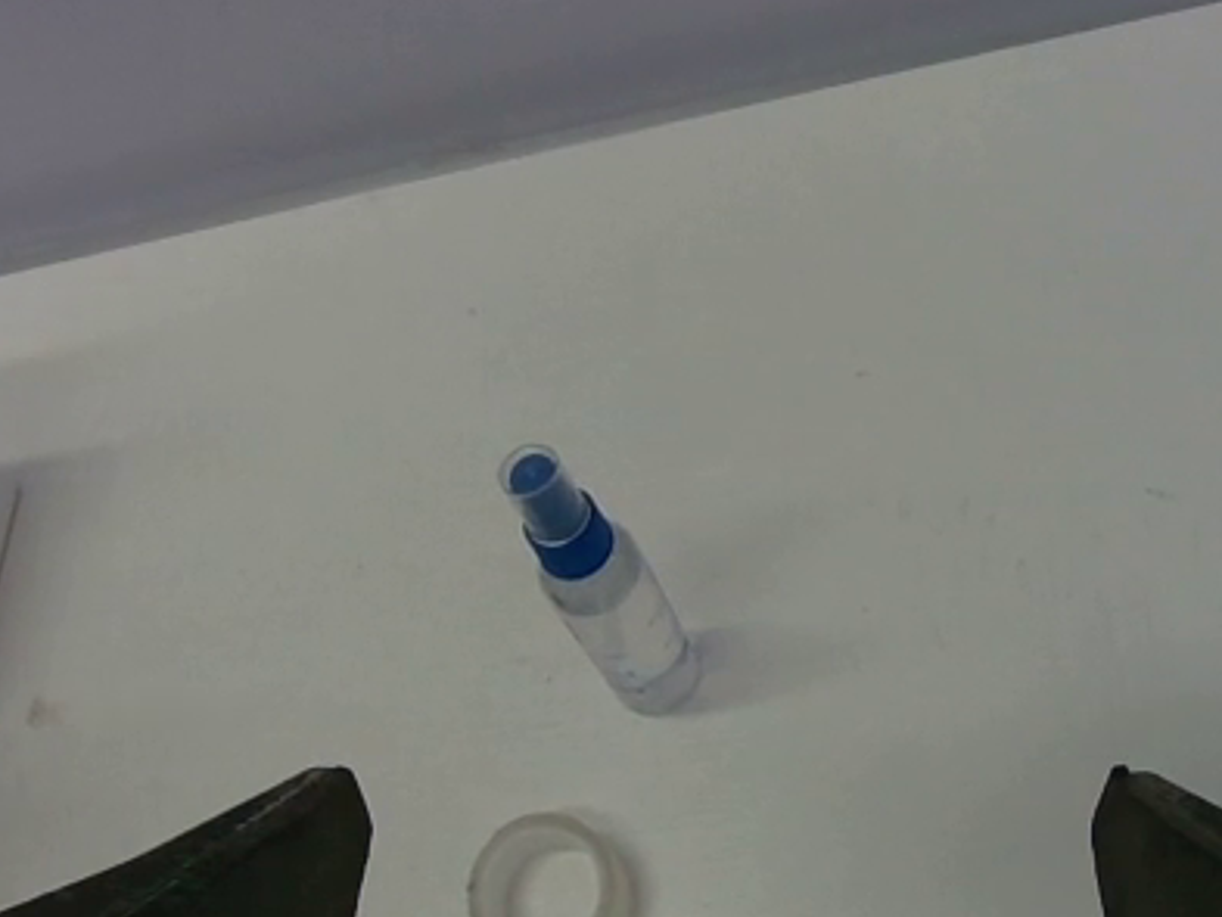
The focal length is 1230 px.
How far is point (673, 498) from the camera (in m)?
0.469
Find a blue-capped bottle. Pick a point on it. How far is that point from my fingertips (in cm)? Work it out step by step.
Where the fingertips would meet: pixel (720, 798), depth: about 14.9 cm
Blue-capped bottle: pixel (595, 576), depth: about 35.3 cm
Ahead = object depth - fingertip depth = 35.3 - 14.9 = 20.4 cm
Right of the fingertips: about -3.6 cm
Down from the fingertips: about -3.5 cm
Distance = sqrt(ahead^2 + right^2 + down^2) = sqrt(20.4^2 + (-3.6)^2 + (-3.5)^2) = 21.0 cm
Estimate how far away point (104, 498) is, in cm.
53.5
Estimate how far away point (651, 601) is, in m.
0.381
